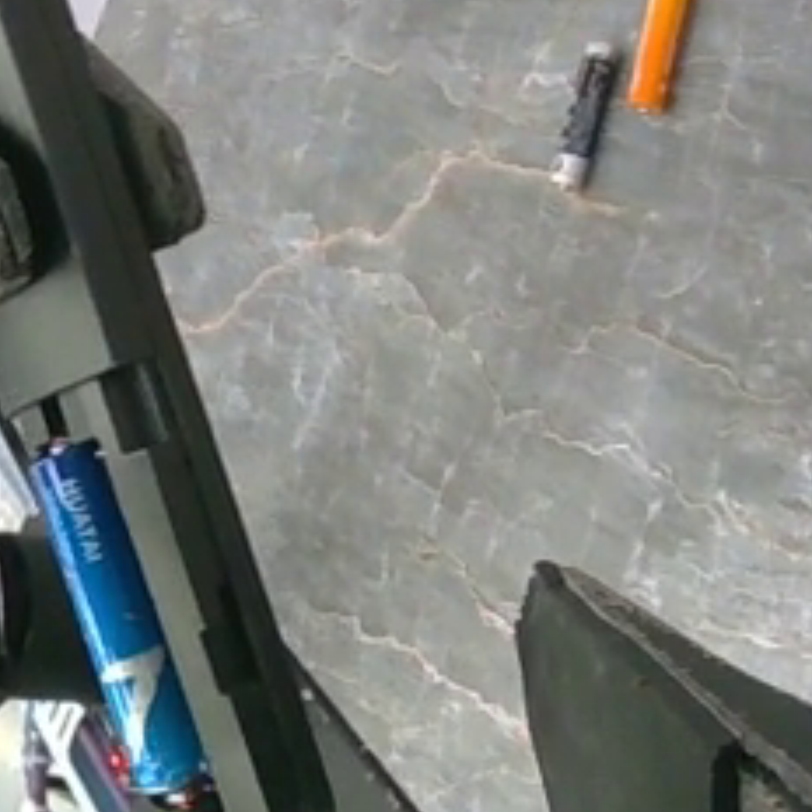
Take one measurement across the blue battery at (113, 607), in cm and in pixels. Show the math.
Real span ≈ 4.5 cm
Edge pixels: (58, 441), (176, 796)
Span in pixels = √((176 - 58)² + (796 - 441)²) = 374 px
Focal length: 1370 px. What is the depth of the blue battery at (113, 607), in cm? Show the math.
Depth = focal length × real span / span in pixels = 1370 × 4.5 / 374 = 16.5 cm
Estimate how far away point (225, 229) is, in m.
0.551
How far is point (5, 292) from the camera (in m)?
0.152
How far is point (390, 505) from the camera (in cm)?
44.9
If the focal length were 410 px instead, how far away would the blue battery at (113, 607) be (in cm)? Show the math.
Depth = focal length × real span / span in pixels = 410 × 4.5 / 374 = 4.9 cm
